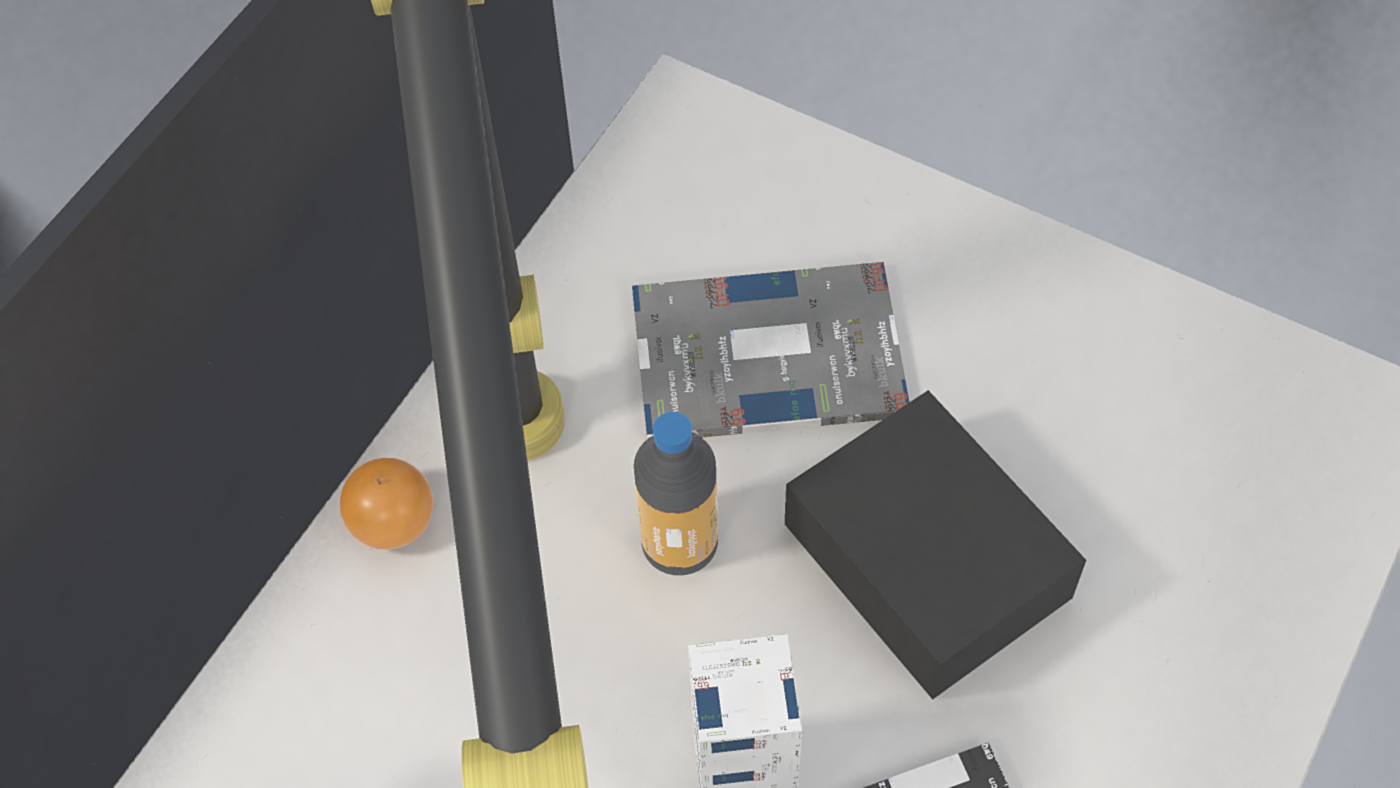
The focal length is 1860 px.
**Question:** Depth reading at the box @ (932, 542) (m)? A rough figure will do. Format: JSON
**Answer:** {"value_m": 1.5}

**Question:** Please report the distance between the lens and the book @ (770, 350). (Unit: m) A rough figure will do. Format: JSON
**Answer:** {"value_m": 1.7}

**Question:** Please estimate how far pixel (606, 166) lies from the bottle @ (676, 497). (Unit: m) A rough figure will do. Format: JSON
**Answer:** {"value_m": 0.5}

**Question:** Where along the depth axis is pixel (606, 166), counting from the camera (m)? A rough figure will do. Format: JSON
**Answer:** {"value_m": 1.8}

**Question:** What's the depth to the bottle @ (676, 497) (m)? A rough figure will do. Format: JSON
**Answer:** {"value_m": 1.5}

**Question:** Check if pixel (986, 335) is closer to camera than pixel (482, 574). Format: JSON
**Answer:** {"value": false}

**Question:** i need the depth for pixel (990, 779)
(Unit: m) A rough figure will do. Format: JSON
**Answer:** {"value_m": 1.5}

